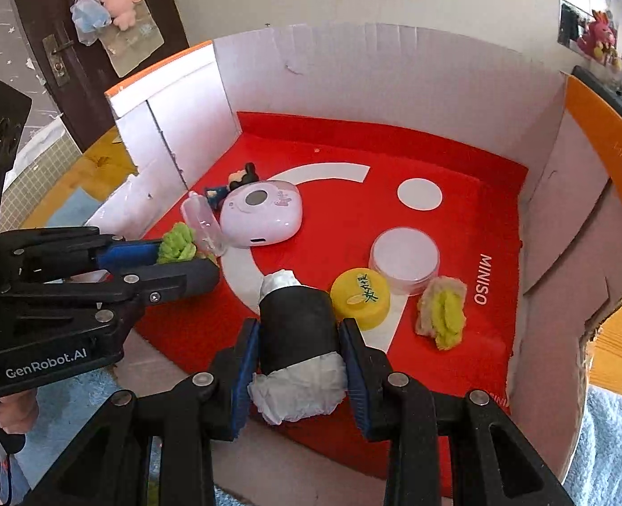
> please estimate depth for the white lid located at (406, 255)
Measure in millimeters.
I'd estimate 141 mm.
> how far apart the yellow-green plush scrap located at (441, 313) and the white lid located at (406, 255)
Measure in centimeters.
It's about 3.9 cm.
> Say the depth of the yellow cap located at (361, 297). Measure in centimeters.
That's 12.7 cm.
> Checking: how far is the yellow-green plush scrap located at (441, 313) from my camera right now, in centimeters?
11.4 cm from the camera.
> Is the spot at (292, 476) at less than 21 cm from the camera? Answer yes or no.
yes
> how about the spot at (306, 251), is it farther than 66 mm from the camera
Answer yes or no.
yes
